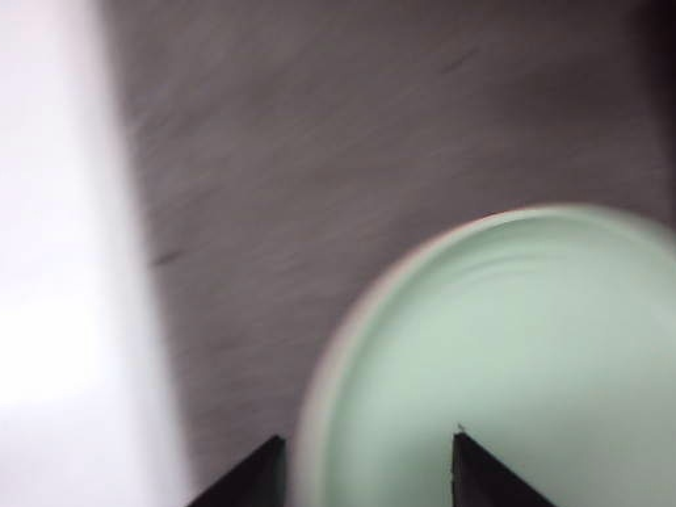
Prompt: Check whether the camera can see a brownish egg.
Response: no

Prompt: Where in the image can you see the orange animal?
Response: not found

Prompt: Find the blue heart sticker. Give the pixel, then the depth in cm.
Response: not in this picture

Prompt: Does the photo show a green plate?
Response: yes

